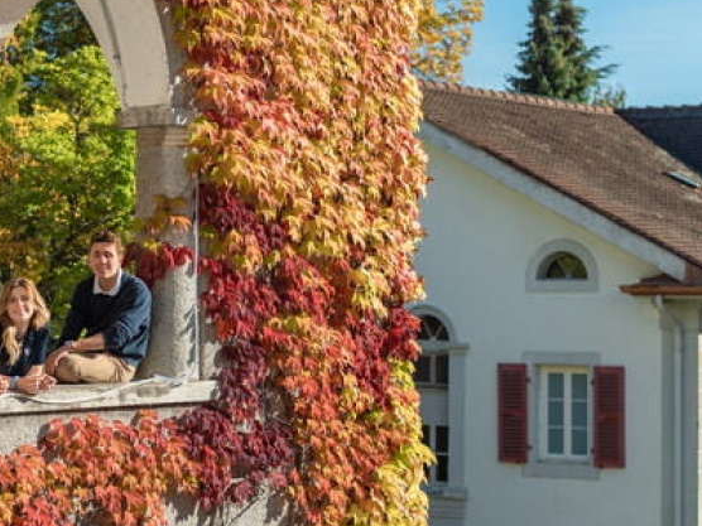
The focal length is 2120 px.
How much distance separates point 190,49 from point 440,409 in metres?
21.3

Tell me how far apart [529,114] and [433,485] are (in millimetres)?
7038

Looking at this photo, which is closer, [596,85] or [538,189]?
[538,189]

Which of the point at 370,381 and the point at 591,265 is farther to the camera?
the point at 591,265

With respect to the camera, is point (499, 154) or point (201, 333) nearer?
point (201, 333)

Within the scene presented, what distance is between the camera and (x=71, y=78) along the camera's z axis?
105ft

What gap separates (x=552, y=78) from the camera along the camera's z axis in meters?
61.5

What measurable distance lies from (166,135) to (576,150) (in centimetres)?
2382

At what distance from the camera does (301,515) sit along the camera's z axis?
444 inches

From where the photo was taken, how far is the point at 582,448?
99.5ft

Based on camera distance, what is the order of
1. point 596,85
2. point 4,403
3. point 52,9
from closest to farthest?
1. point 4,403
2. point 52,9
3. point 596,85

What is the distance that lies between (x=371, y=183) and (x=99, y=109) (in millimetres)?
21171

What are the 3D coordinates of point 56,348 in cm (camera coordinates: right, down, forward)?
(-146, 43, 1044)

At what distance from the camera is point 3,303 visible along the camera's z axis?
10129mm

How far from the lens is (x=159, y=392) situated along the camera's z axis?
1034 cm

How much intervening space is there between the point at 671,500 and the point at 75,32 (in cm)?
1462

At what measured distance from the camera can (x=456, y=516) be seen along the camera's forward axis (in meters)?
31.3

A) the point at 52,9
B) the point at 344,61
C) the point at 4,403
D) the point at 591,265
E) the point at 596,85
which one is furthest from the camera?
the point at 596,85

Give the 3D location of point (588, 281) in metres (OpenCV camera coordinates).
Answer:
(3.38, 0.27, 30.20)

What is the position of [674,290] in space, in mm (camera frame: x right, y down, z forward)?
(4391, 376, 28890)

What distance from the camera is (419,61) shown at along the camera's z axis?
37.3 meters

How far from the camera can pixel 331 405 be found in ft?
37.1

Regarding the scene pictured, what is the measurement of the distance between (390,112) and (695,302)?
59.2 feet
